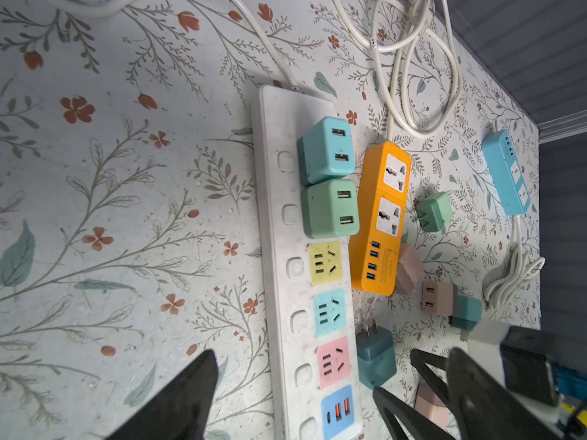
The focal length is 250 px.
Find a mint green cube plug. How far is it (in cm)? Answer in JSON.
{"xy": [330, 209], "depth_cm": 18.1}
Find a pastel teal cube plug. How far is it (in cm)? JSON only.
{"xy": [325, 149], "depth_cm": 18.2}
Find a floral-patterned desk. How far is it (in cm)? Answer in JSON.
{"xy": [92, 191], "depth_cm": 16.3}
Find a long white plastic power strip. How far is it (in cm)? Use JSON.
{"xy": [279, 214], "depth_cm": 20.1}
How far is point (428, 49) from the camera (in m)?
0.394
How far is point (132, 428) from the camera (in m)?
0.061
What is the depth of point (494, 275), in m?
0.472
